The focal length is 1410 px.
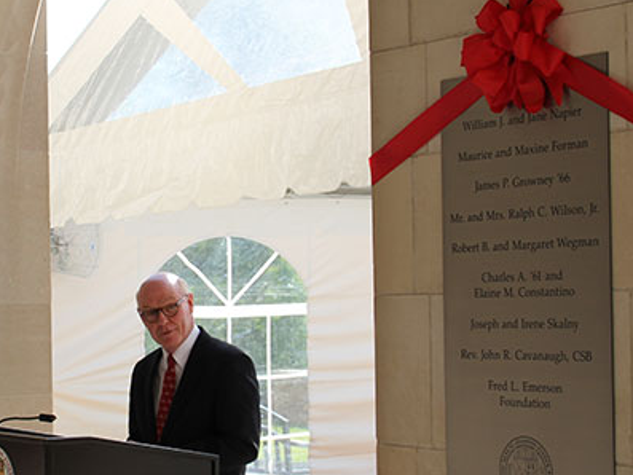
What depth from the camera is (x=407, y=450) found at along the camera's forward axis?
10.5 ft

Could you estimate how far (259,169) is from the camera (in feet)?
19.5

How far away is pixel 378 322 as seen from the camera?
3238 millimetres

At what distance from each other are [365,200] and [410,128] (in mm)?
6580

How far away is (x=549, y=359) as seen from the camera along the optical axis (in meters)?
2.91

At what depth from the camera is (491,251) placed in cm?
302

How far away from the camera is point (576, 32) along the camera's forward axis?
289cm

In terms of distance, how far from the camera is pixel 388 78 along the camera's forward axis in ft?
10.8

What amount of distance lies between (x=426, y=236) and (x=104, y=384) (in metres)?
8.19

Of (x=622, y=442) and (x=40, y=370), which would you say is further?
(x=40, y=370)

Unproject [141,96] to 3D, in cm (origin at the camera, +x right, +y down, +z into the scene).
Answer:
(-89, -72, 716)

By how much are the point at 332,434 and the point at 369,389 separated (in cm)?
47

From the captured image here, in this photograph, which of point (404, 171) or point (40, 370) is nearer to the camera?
point (404, 171)

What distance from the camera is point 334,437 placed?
10445mm

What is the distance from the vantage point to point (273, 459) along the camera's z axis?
1173 centimetres

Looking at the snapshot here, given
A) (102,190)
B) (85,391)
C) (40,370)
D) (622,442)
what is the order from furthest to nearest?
(85,391), (102,190), (40,370), (622,442)

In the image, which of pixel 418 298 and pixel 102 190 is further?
pixel 102 190

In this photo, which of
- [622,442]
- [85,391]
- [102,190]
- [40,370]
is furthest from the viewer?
[85,391]

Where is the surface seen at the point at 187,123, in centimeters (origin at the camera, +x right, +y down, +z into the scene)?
(-58, -51, 636)

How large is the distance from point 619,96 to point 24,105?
315cm

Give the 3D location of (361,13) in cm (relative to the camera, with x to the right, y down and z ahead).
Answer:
(20, -101, 649)

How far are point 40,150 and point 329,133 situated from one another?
3.74 feet

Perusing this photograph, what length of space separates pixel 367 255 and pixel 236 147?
161 inches
